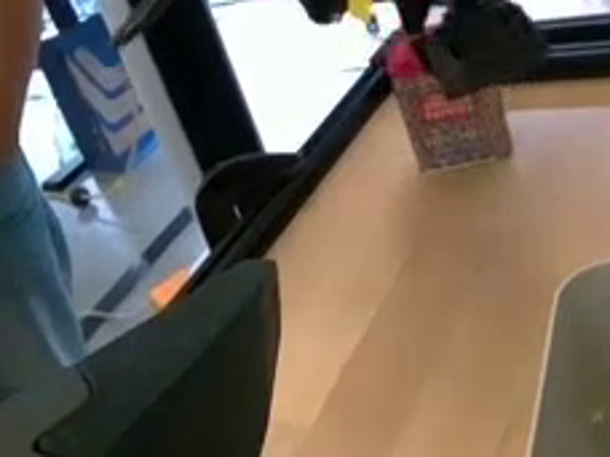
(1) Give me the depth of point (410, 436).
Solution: 39.8 cm.
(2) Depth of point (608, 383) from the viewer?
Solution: 34.1 cm.
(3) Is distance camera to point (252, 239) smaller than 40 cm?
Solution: No.
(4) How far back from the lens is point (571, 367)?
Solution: 31.5 cm.
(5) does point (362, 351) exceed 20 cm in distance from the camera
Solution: Yes.
